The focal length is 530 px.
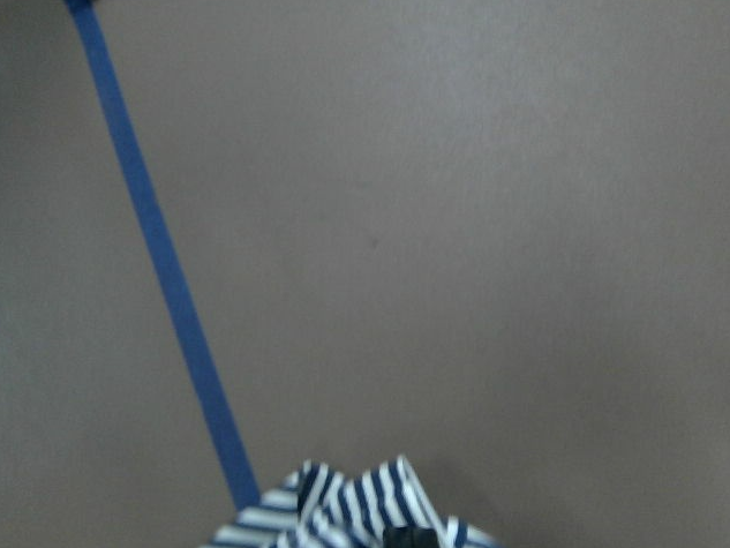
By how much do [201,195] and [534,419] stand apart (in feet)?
0.469

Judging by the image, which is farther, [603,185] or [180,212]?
[180,212]

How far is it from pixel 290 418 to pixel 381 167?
0.306 ft

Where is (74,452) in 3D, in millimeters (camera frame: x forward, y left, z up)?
(196, 107, -66)

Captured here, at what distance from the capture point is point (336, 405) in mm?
179

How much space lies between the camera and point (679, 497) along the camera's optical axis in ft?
0.506

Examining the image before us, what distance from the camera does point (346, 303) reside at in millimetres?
185

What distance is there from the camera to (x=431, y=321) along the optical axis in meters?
0.178

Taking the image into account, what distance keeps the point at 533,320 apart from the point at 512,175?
4.9 cm

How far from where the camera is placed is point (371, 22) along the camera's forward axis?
7.99 inches

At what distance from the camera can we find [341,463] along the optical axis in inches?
6.90

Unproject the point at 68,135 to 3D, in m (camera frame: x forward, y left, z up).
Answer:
(0.221, 0.123, 0.058)

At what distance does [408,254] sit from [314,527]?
0.093 meters

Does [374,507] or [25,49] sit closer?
[374,507]

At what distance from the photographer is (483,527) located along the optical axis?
0.536ft

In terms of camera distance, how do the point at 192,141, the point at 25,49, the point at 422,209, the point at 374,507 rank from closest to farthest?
the point at 374,507, the point at 422,209, the point at 192,141, the point at 25,49

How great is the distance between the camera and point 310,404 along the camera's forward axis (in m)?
0.181

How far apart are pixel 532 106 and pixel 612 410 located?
0.339 feet

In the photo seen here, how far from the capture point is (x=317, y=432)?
17.9 cm

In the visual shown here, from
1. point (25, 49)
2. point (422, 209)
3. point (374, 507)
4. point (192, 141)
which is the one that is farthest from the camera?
point (25, 49)

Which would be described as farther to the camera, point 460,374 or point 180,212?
point 180,212

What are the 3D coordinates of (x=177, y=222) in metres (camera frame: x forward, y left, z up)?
(0.204, 0.072, 0.020)

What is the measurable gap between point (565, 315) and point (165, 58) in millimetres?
185
